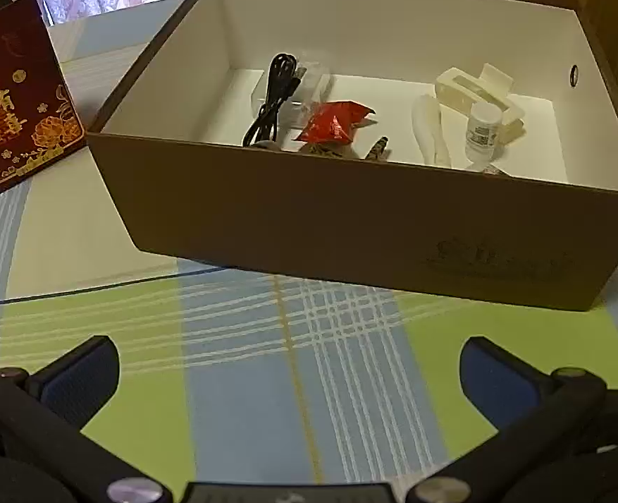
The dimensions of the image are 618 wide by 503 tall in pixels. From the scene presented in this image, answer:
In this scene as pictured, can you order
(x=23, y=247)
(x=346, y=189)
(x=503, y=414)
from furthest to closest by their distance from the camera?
(x=23, y=247) > (x=346, y=189) > (x=503, y=414)

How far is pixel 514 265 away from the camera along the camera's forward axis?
0.31 meters

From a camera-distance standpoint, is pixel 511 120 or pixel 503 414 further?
pixel 511 120

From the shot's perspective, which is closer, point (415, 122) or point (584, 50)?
point (584, 50)

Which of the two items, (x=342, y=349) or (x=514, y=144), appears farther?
(x=514, y=144)

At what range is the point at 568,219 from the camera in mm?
267

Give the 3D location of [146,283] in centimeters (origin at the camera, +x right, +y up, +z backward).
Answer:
(-11.9, -2.4, -37.3)

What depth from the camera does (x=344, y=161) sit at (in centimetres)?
26.9

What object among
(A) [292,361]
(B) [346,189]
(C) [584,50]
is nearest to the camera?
(B) [346,189]

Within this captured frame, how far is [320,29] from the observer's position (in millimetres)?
468

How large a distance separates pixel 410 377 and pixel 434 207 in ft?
0.36

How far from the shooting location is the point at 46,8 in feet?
4.27

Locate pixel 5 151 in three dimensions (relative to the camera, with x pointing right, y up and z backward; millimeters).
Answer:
(-270, 86, -407)

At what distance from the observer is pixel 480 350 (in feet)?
0.41

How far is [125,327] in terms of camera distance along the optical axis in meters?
0.35

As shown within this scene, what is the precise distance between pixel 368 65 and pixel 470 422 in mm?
346

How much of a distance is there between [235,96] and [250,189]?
23.1cm

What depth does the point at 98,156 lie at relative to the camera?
31.0cm

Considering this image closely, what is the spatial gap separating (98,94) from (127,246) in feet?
0.74

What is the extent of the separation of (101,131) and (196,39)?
169 mm

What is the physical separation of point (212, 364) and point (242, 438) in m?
0.06

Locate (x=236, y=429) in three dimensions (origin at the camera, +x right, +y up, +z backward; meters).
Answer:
(-0.043, -0.108, -0.305)

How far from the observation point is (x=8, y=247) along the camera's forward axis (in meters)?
0.40
